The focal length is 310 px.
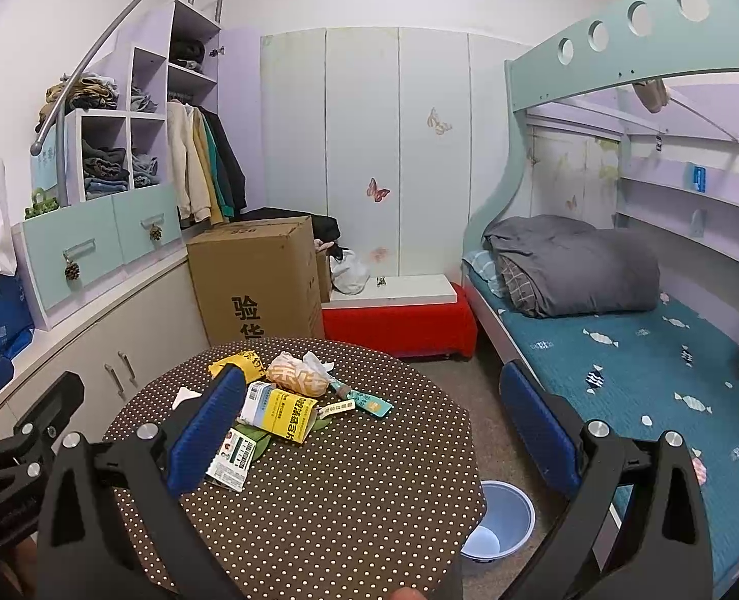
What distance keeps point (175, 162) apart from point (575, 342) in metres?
1.745

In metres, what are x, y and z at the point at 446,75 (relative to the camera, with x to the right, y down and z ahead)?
(0.418, -1.212, 1.346)

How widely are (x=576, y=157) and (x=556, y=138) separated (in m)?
0.191

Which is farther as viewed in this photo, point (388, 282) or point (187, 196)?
point (388, 282)

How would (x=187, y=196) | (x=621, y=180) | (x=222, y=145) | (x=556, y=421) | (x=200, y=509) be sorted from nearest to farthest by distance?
(x=556, y=421)
(x=200, y=509)
(x=187, y=196)
(x=222, y=145)
(x=621, y=180)

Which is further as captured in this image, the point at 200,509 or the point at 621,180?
the point at 621,180

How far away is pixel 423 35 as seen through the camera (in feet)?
4.093

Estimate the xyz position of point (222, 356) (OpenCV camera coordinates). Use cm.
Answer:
(-29.6, 11.8, 58.0)

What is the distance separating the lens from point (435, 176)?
5.253ft

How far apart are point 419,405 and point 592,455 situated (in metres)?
0.405

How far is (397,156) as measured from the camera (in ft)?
5.126

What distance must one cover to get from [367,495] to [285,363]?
9.83 inches

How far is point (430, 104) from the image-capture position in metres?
1.427

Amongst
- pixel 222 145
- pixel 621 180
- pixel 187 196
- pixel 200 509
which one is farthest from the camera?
pixel 621 180

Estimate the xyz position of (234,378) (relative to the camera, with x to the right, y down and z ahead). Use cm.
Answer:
(-4.7, 2.8, 10.1)

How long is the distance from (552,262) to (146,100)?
73.41 inches

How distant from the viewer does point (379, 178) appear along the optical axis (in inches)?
63.55

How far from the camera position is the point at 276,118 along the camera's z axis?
4.808 feet

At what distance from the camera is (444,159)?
1.556m

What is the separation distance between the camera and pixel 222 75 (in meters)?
1.270

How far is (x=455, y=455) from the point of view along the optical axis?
35.4 centimetres

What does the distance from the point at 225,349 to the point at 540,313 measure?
1156mm

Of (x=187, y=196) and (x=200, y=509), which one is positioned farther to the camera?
(x=187, y=196)
